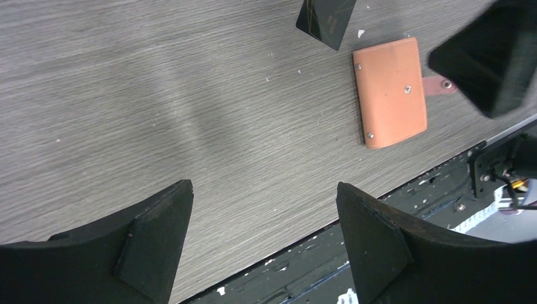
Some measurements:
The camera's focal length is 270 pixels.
<question>To spot the salmon-tan leather-look folding card holder @ (394,88) near the beginning of an edge-to-edge sweep of the photo, should the sweep begin at the right or left edge?
A) right
B) left</question>
<answer>A</answer>
<question>To centre the salmon-tan leather-look folding card holder @ (394,88) in a zoomed-in view, which direction should the view window pan, left or right?
A) left
B) right</question>
<answer>B</answer>
